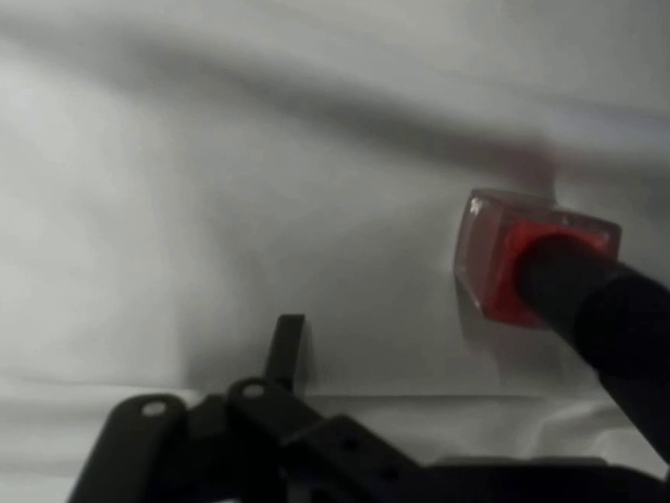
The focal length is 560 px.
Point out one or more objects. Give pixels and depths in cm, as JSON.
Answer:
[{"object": "red bottle", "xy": [558, 280], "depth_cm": 10.0}]

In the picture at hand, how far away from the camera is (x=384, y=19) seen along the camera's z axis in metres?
0.153

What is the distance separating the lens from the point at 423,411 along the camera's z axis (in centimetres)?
17.2

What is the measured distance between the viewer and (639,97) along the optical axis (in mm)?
153

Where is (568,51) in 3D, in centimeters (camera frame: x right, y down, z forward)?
(6.4, -5.5, 15.2)

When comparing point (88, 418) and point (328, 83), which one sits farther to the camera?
point (88, 418)

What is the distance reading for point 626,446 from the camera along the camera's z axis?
0.170m

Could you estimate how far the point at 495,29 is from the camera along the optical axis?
0.152 meters

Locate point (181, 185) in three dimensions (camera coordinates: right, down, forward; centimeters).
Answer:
(-4.5, -1.9, 16.5)

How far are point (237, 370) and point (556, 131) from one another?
0.117 m

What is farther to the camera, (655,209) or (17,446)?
(17,446)

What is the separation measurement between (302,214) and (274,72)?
0.131 feet

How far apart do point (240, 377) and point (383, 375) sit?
0.044 meters

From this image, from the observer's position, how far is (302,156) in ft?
0.528

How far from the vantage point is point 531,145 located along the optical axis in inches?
6.15

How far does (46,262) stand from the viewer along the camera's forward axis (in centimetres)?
17.2

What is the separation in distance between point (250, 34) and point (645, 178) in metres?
0.118
